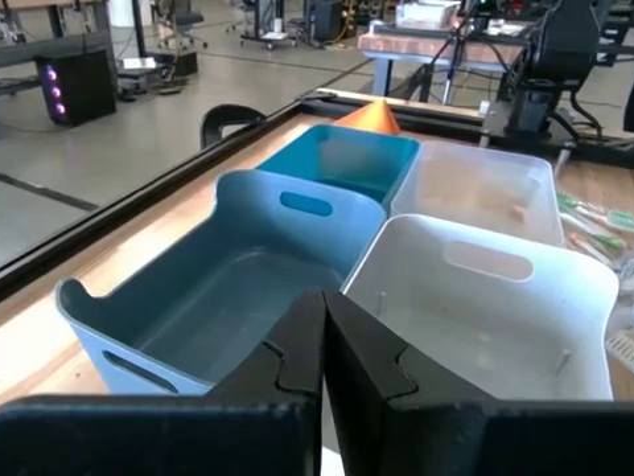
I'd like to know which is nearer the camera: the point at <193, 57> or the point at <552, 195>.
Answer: the point at <552, 195>
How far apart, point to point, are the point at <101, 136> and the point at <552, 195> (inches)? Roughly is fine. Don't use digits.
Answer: one hundred twenty-five inches
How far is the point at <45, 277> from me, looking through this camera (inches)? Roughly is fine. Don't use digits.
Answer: fourteen inches
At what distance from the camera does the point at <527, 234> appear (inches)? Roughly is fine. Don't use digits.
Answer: seventeen inches
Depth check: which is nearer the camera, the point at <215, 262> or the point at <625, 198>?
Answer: the point at <215, 262>
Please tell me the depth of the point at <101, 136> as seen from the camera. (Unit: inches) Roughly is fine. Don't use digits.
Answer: one hundred sixteen inches
